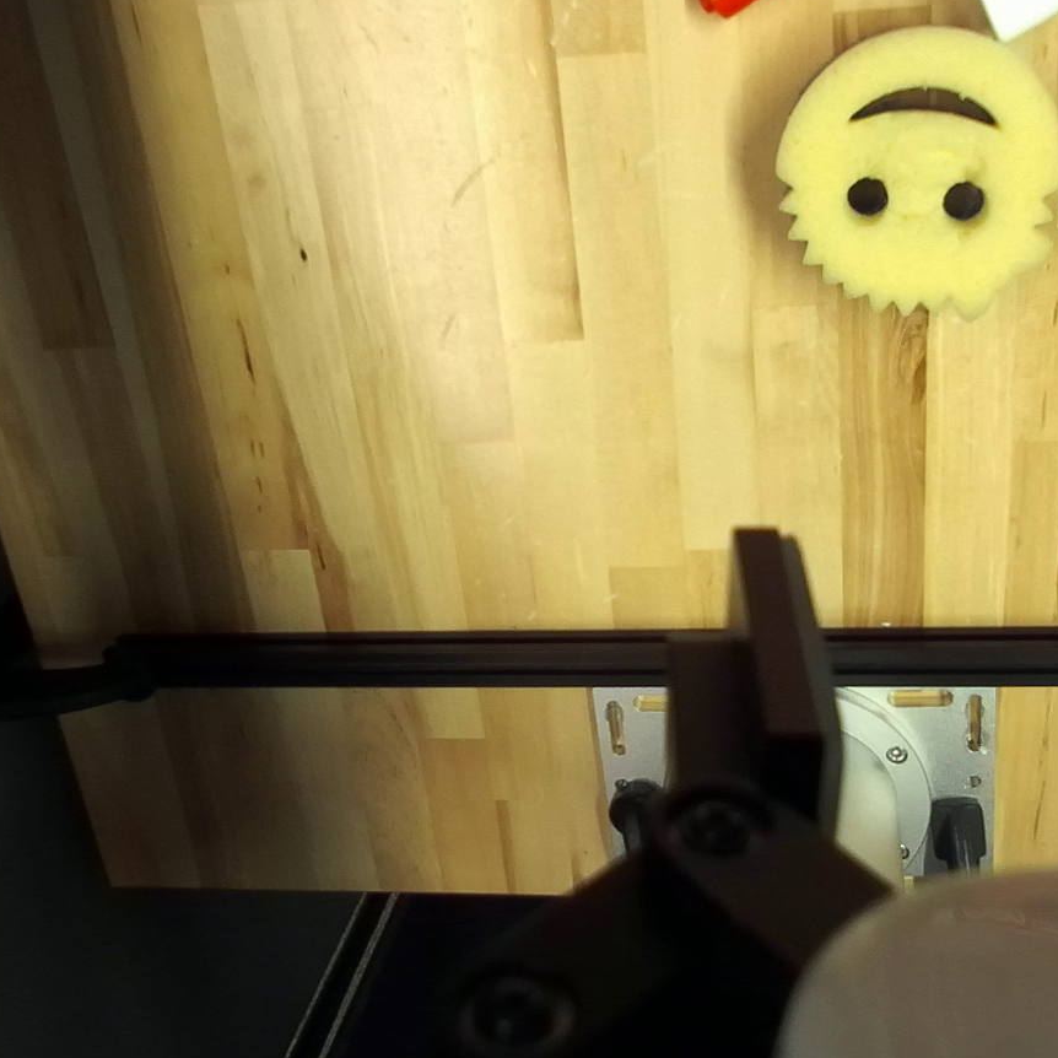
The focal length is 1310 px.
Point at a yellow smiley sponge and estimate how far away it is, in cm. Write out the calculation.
Position in the image: (922, 144)
Edge pixels: (896, 305), (945, 27)
Size in the image = sqrt((945 - 896)**2 + (305 - 27)**2) = 282 px
Actual size ~ 9.6 cm
Distance from the camera = focal length * actual size / size in the image = 1310 * 9.6 / 282 = 44.6 cm
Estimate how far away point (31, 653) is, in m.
0.657
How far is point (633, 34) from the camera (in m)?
0.496
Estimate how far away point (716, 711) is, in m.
0.124
